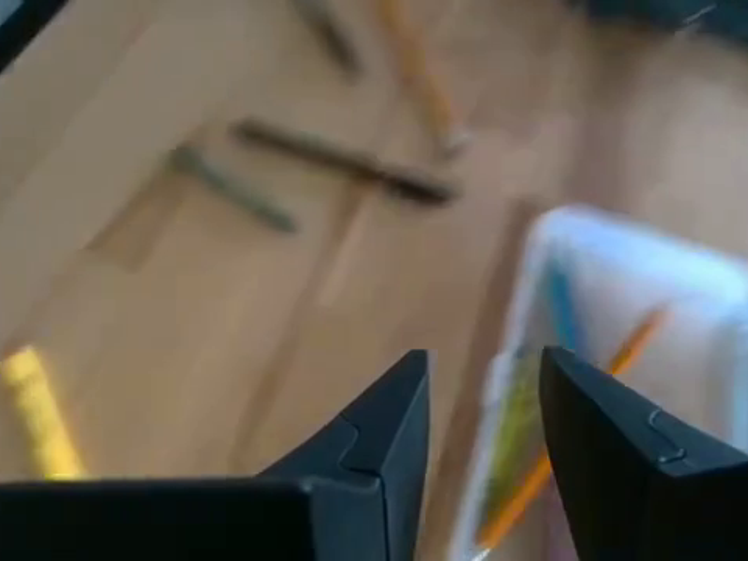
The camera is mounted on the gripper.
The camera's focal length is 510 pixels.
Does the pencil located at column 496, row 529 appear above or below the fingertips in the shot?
below
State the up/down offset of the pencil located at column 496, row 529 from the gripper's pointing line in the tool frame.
14.5 centimetres down
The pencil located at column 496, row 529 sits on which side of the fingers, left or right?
right
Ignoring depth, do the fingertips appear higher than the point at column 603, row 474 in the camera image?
yes
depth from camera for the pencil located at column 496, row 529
24.9 centimetres
